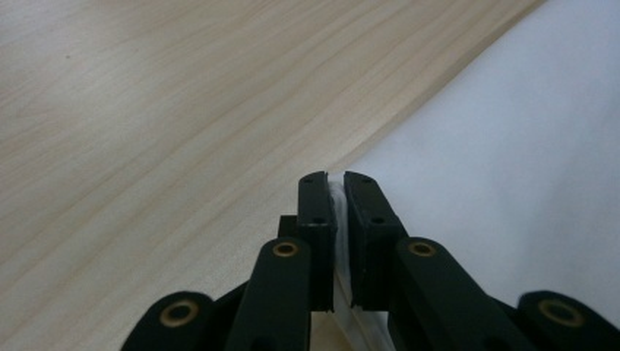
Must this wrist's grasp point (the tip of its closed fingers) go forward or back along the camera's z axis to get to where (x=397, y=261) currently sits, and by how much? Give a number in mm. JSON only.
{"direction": "back", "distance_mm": 44}

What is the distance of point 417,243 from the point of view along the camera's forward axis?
72 mm

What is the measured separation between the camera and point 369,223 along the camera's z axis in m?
0.08

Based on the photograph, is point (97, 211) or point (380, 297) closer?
point (380, 297)

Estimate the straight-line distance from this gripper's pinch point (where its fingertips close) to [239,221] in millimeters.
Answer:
43

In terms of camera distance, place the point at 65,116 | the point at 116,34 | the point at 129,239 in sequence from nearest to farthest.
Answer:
the point at 129,239, the point at 65,116, the point at 116,34

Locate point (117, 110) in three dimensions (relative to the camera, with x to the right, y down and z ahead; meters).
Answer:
(-0.092, -0.031, 0.151)

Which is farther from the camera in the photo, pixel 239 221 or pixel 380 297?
pixel 239 221

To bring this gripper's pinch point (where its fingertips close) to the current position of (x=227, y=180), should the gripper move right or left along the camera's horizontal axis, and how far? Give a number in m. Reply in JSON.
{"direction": "left", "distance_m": 0.045}

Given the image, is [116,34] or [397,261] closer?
[397,261]

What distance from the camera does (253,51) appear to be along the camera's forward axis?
0.17m

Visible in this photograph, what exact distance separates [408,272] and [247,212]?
81 millimetres

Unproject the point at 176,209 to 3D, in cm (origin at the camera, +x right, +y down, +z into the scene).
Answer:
(-5.5, 1.4, 13.1)

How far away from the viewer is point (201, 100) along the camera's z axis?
0.15m

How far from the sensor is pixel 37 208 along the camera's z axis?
0.425 ft

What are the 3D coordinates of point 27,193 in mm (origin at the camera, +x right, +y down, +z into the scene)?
(-119, 8, 132)

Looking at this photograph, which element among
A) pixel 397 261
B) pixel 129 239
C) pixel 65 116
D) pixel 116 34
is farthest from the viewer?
pixel 116 34

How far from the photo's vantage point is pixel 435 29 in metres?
0.18

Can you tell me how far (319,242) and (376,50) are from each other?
13.0cm

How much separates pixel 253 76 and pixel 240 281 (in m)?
0.10

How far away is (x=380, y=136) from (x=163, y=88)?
0.358ft

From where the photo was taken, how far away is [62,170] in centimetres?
13.7

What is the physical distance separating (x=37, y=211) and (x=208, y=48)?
0.11 meters

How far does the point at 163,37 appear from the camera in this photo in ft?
0.56

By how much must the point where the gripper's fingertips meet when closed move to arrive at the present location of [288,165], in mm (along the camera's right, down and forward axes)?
(-19, -12, 27)

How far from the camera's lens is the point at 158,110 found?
0.496ft
